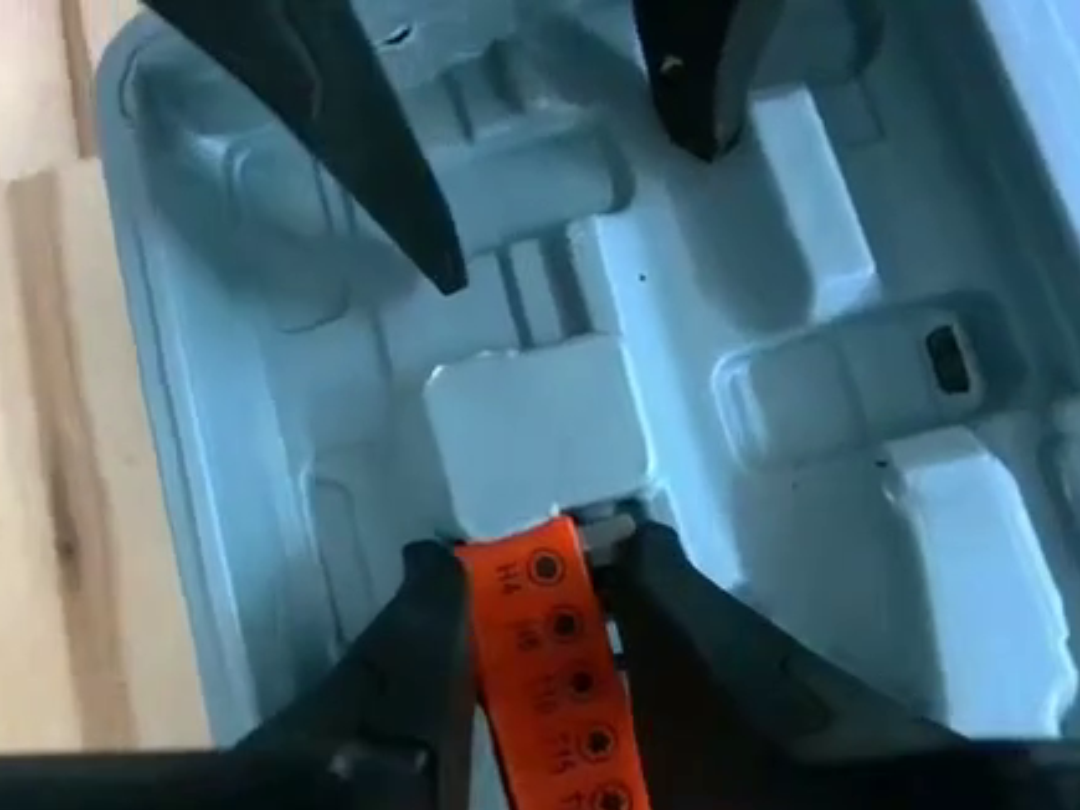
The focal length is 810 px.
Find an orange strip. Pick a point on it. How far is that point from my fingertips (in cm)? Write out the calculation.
Where the fingertips would meet: pixel (549, 586), depth: about 10.9 cm
Orange strip: pixel (549, 674), depth: about 8.8 cm
Forward = object depth - fingertip depth = 8.8 - 10.9 = -2.1 cm
Right of the fingertips: about -0.2 cm
Down from the fingertips: about 0.6 cm
Straight-line distance = sqrt(forward^2 + right^2 + down^2) = sqrt((-2.1)^2 + (-0.2)^2 + 0.6^2) = 2.2 cm
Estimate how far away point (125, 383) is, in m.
0.104
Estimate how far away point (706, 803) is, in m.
0.070
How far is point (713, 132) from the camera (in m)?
0.088
